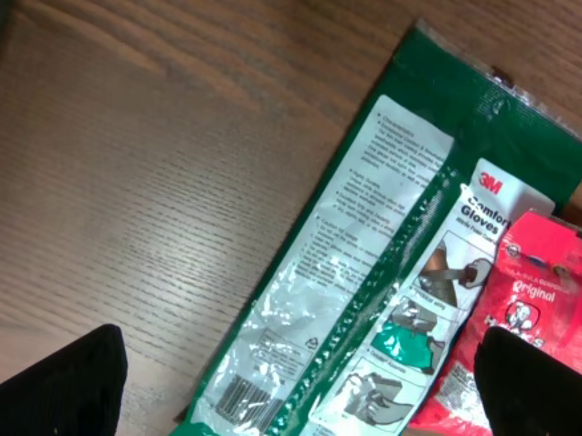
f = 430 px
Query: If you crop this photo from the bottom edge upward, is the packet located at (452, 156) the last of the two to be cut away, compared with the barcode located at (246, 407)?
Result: yes
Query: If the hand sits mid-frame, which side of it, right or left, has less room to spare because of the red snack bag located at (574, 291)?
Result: right
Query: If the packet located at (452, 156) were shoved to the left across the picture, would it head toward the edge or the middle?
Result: the middle
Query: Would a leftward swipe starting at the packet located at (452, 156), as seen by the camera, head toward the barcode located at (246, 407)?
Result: yes
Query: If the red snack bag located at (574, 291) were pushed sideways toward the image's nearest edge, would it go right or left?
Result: right
